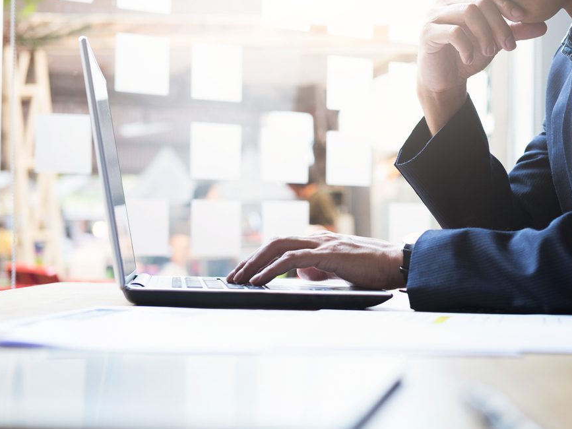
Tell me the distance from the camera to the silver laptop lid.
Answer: Approximately 79.7 cm.
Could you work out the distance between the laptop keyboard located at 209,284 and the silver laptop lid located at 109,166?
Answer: Approximately 14.7 cm.
